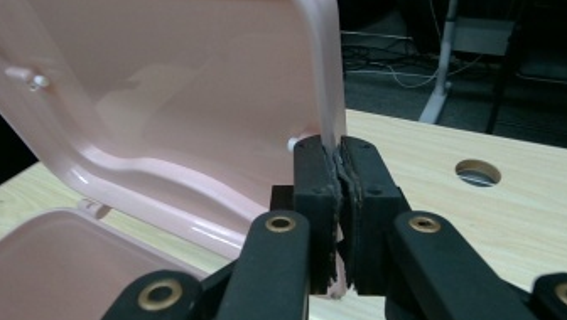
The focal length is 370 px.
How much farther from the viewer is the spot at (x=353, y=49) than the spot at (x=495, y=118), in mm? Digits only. 1035
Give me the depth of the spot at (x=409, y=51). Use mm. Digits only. 2069
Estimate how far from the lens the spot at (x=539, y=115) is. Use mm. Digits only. 1521
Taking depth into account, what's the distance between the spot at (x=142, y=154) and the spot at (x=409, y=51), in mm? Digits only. 2107
